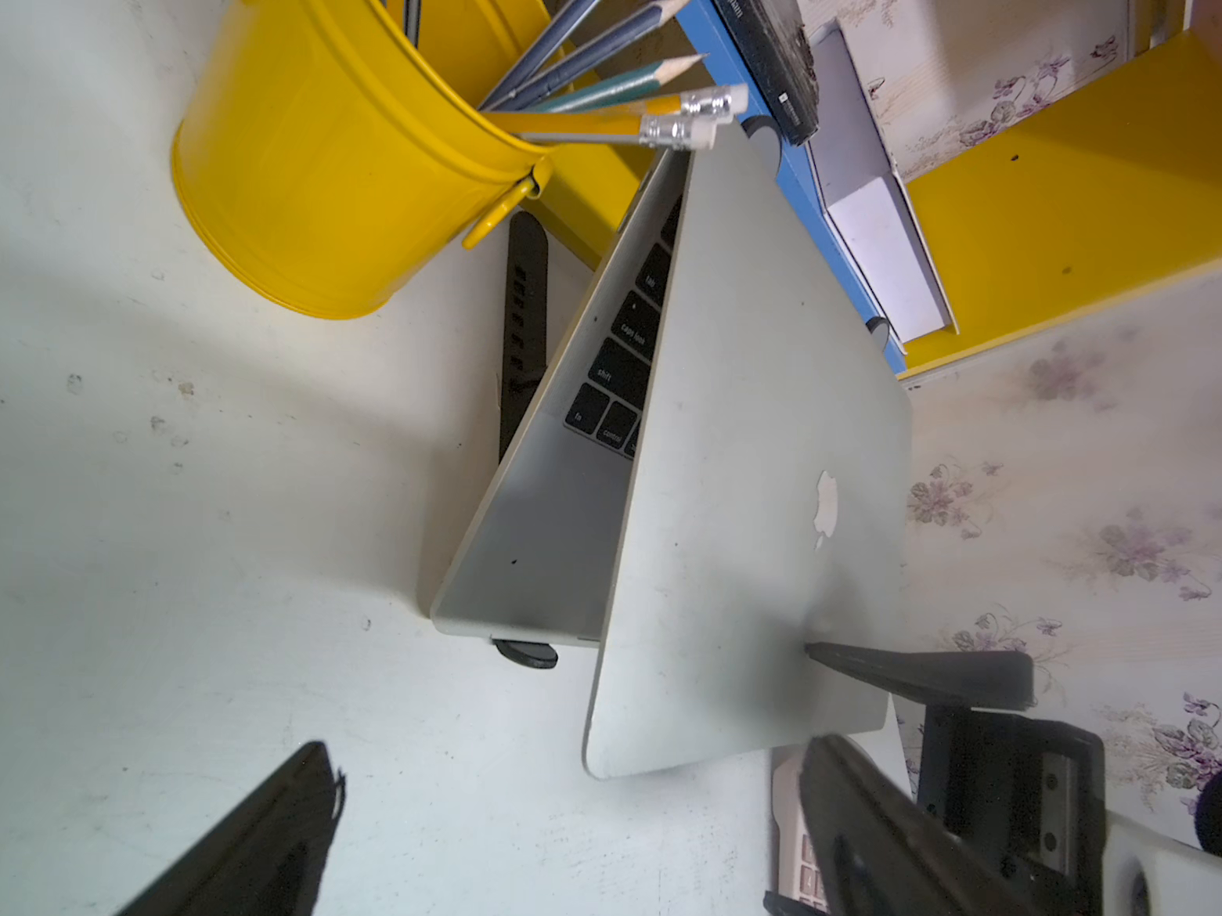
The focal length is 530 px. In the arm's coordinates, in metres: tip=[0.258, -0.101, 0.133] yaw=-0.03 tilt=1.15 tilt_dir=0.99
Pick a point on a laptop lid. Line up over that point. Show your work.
Laptop lid: pixel (760, 546)
Going straight down, the gripper lands at: (285, 741)
Offset right in the image ≈ 0.121 m
Offset up in the image ≈ 0.065 m
Image right, in the arm's axes = (cos(yaw), sin(yaw)) = (cos(-0.03), sin(-0.03)) = (1.000, -0.030)
Image up, in the arm's axes = (-sin(yaw), cos(yaw)) = (0.030, 1.000)
Move = offset right × image right + offset up × image up = 0.121 × (1.000, -0.030) + 0.065 × (0.030, 1.000) = (0.123, 0.061) m
New position = tip + move = (0.258, -0.101) + (0.123, 0.061) = (0.381, -0.040) m
Length of the move = √(0.123² + 0.061²) = 0.137 m
Lined up already (within 0.02 m)? 0.137 ≥ 0.02, so no
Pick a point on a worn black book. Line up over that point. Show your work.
Worn black book: pixel (797, 92)
Going straight down, the gripper lands at: (285, 741)
Offset right in the image ≈ 0.144 m
Offset up in the image ≈ 0.306 m
Image right, in the arm's axes = (cos(yaw), sin(yaw)) = (cos(-0.03), sin(-0.03)) = (1.000, -0.030)
Image up, in the arm's axes = (-sin(yaw), cos(yaw)) = (0.030, 1.000)
Move = offset right × image right + offset up × image up = 0.144 × (1.000, -0.030) + 0.306 × (0.030, 1.000) = (0.153, 0.302) m
New position = tip + move = (0.258, -0.101) + (0.153, 0.302) = (0.411, 0.201) m
Length of the move = √(0.153² + 0.302²) = 0.339 m
Lined up already (within 0.02 m)? 0.339 ≥ 0.02, so no
